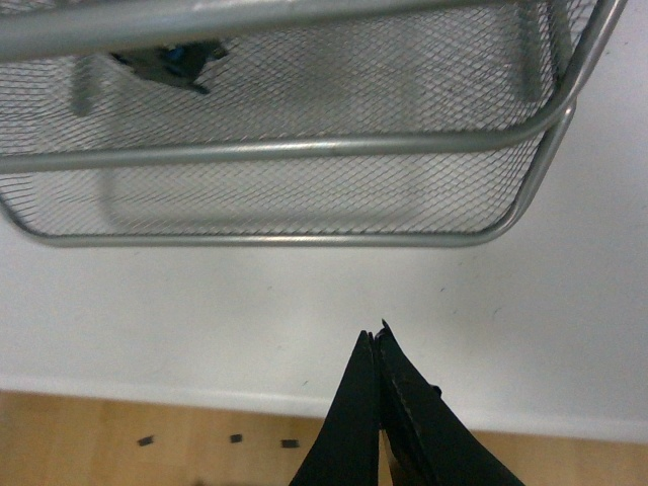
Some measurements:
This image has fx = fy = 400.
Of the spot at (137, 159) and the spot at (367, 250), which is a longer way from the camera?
spot at (367, 250)

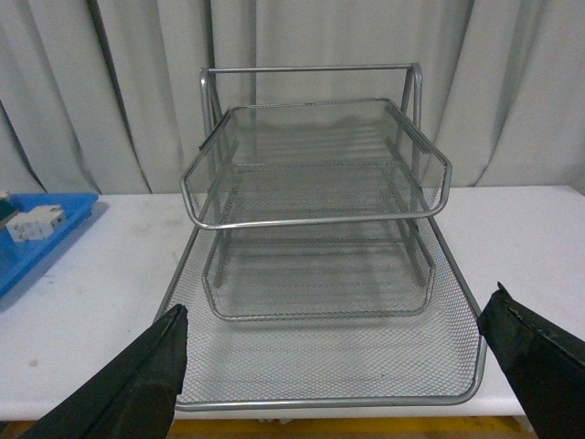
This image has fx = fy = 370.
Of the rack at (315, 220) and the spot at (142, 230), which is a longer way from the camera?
spot at (142, 230)

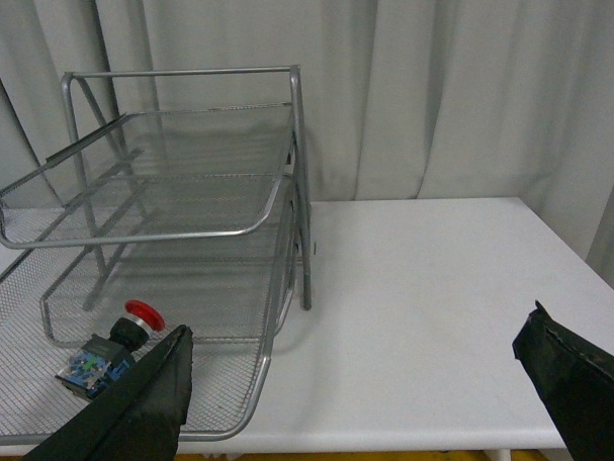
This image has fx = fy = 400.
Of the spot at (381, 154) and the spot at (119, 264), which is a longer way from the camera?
spot at (381, 154)

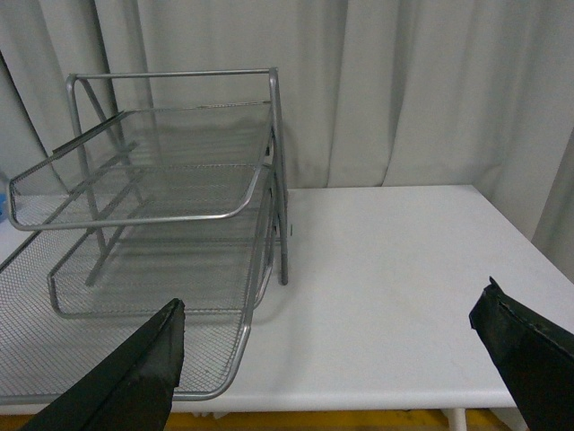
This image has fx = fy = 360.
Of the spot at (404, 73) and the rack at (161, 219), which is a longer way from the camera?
spot at (404, 73)

